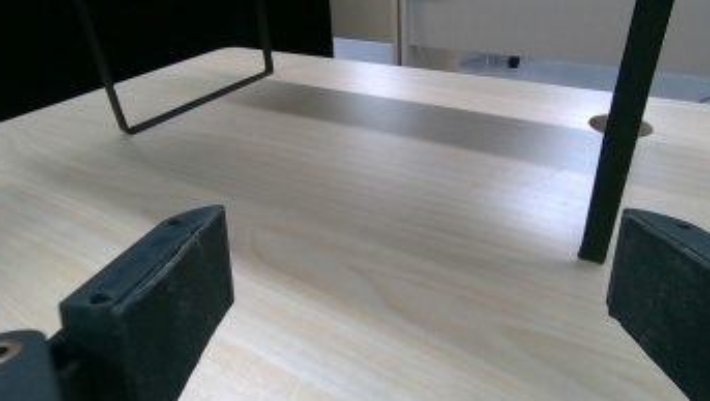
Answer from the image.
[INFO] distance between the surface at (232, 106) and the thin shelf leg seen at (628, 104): 15.3 inches.
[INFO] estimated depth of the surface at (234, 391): 7.6 inches.
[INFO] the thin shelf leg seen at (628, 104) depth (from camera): 7.4 inches.
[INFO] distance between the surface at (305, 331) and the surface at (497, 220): 5.5 inches.
